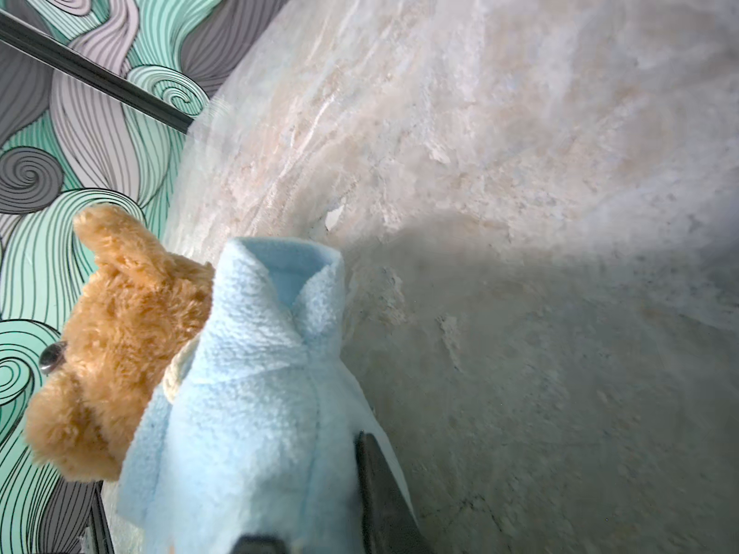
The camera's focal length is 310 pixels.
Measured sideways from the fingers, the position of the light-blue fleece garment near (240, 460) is 2 cm to the left.
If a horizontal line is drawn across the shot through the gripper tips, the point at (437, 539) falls below it.
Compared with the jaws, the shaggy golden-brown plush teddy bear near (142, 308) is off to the left.
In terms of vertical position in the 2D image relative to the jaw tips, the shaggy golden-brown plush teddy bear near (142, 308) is further up.
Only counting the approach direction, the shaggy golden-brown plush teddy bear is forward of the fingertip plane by 8 cm.
